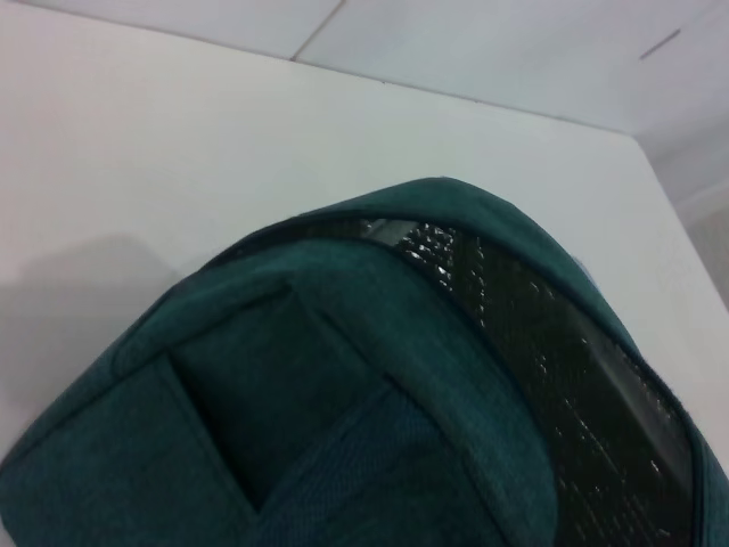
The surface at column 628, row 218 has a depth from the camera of 78 cm.
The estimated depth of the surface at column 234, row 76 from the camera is 44 cm.
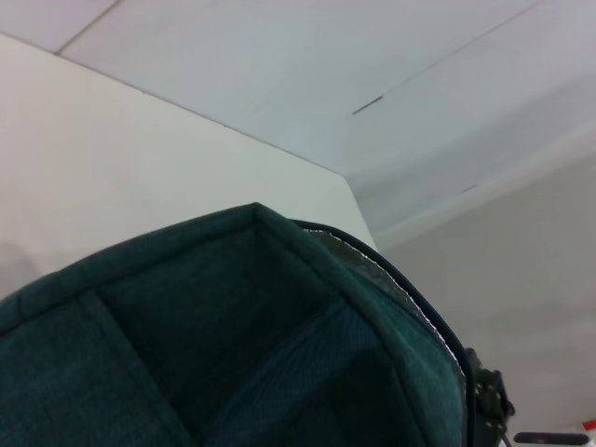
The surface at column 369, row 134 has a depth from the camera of 80 cm.
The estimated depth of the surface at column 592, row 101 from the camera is 103 cm.
